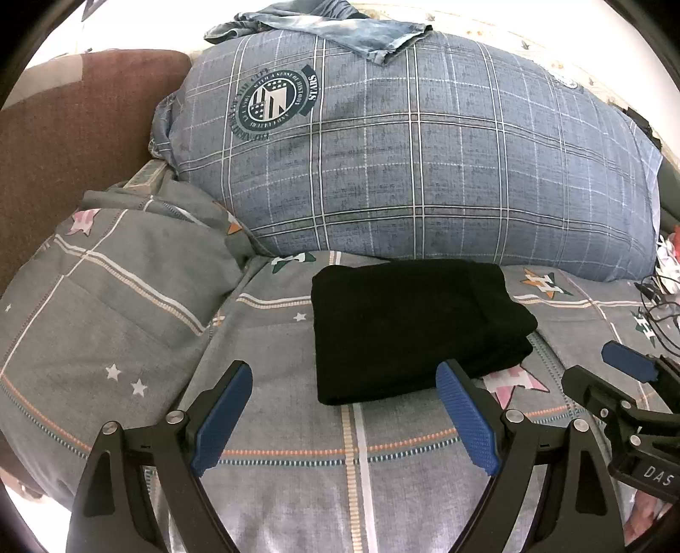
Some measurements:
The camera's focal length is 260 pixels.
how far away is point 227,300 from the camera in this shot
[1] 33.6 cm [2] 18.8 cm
1
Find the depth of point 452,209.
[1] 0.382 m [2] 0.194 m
1
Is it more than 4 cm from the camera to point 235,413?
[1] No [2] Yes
2
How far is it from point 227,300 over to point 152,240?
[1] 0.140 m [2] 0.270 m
1
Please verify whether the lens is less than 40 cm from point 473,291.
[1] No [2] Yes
2
